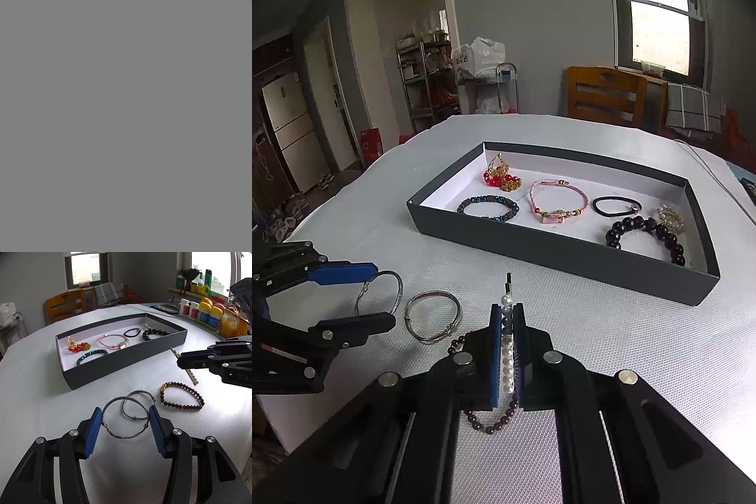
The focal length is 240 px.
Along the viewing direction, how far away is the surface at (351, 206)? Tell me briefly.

Somewhere near 32.5 cm.

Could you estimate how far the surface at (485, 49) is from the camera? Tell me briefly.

84.5 cm or so.

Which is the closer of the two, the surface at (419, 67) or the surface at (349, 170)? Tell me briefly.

The surface at (419, 67), I think.

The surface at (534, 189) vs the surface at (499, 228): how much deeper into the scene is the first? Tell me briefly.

It's 9.6 cm farther away.

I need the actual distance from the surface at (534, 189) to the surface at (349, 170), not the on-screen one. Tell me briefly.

The distance is about 316.9 cm.

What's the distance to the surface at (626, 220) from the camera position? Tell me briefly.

Depth: 21.6 cm.

